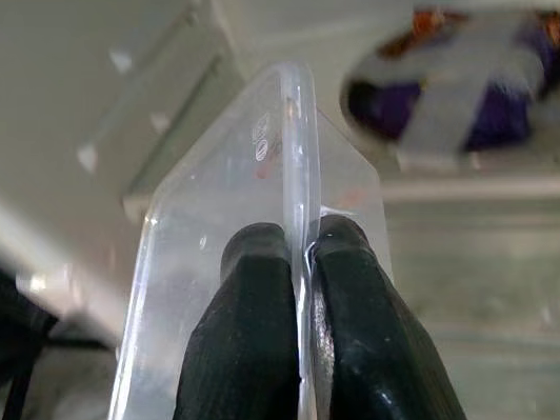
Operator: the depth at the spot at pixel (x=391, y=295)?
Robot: About 67 millimetres.
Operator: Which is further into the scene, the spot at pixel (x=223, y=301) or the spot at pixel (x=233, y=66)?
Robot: The spot at pixel (x=233, y=66).
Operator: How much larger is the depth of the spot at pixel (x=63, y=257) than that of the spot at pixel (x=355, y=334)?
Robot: About 229 millimetres.
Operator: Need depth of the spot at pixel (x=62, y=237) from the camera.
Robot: About 289 millimetres.
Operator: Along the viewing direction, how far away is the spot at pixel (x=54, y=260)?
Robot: About 282 millimetres.
